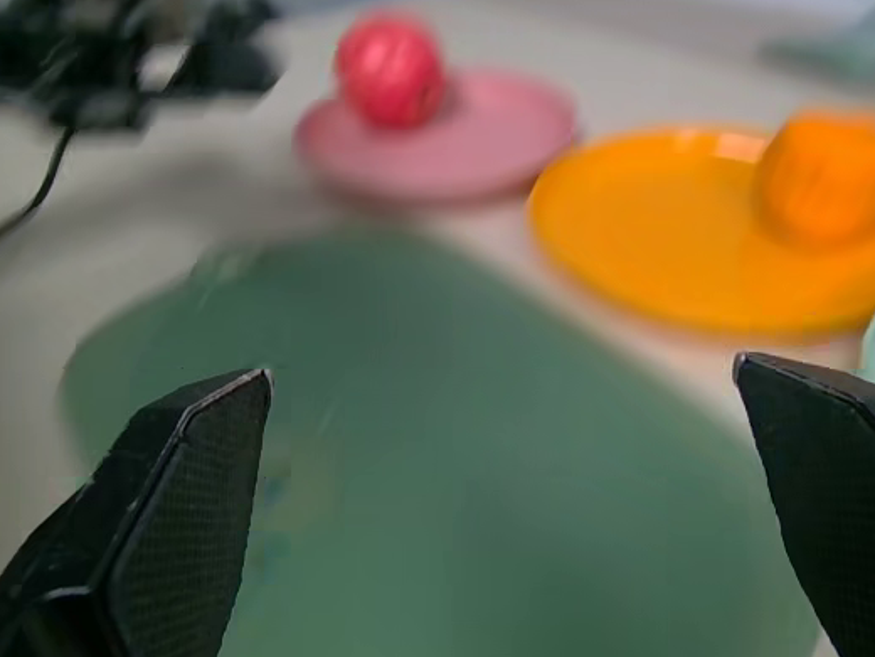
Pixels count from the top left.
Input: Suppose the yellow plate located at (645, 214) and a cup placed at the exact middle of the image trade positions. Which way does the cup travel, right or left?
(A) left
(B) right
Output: B
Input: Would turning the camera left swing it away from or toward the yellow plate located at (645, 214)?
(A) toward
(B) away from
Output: B
